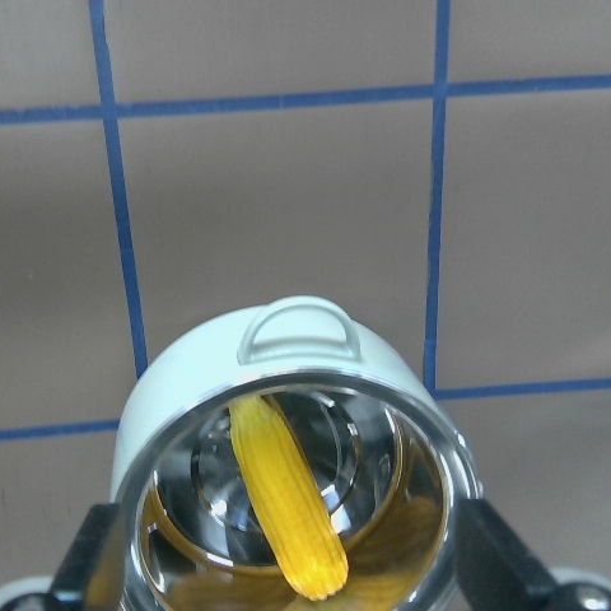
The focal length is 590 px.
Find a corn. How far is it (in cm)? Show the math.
Position in the image: (281, 489)
Edge pixels: (254, 510), (314, 484)
Size in pixels = √((314 − 254)² + (510 − 484)²) = 65 px
Physical size ≈ 4.6 cm
Distance = focal length × physical size / size in pixels = 590 × 4.6 / 65 = 41.8 cm
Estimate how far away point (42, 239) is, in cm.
43.3
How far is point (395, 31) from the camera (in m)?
0.412
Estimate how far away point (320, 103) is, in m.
0.422
